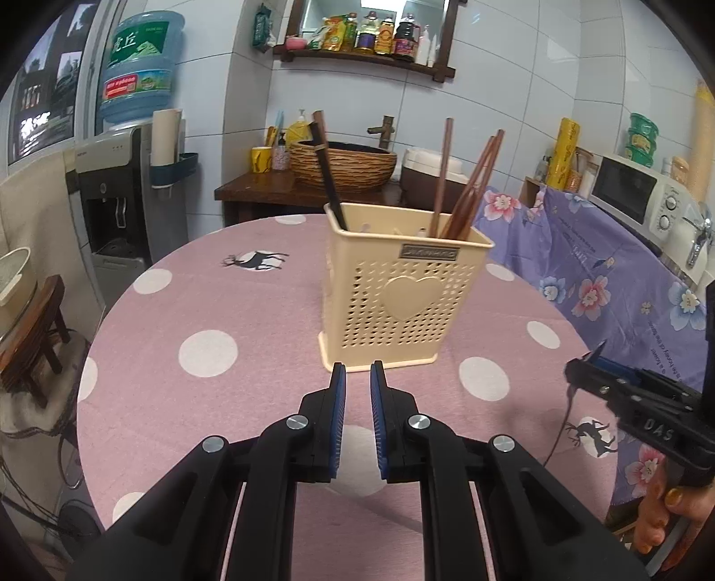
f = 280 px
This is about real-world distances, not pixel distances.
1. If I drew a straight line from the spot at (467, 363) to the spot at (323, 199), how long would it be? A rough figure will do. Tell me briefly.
650 mm or so.
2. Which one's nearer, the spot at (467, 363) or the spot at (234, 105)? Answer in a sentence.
The nearer one is the spot at (467, 363).
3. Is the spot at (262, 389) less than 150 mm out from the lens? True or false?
False.
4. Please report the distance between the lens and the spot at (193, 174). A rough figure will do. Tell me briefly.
About 775 mm.
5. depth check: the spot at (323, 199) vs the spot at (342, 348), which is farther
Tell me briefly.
The spot at (323, 199).
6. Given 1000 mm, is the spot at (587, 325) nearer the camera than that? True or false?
True.
